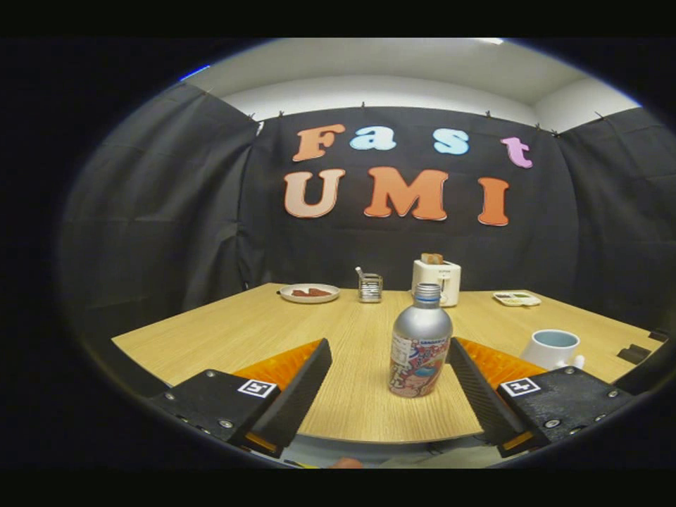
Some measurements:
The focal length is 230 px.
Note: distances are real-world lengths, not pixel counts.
- Calculate the distance from point column 297, row 227 to point column 212, row 172. Roughly is fine. Say it as you would aloud.
- Five hundred fifteen millimetres.
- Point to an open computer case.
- No open computer case in view.
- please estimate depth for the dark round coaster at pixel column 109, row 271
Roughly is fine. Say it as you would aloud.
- Not in this picture.
- Camera distance of point column 483, row 165? Roughly is fine. Say it as you would aloud.
- Seven hundred twenty-seven millimetres.
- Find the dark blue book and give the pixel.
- Dark blue book not found.
- which is nearer, point column 336, row 163 or the wooden table at pixel column 246, row 331
- The wooden table at pixel column 246, row 331.
